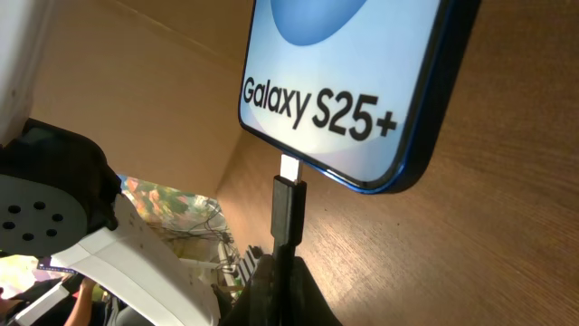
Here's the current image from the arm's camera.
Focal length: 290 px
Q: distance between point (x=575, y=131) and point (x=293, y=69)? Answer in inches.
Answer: Around 11.6 in.
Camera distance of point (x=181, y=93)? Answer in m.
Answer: Around 0.740 m.
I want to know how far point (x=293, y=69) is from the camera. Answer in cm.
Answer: Around 7.7 cm.
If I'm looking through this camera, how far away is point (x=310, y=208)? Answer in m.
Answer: Around 0.504 m.
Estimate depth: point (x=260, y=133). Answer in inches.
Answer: Around 3.6 in.
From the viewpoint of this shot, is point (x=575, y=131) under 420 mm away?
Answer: Yes.
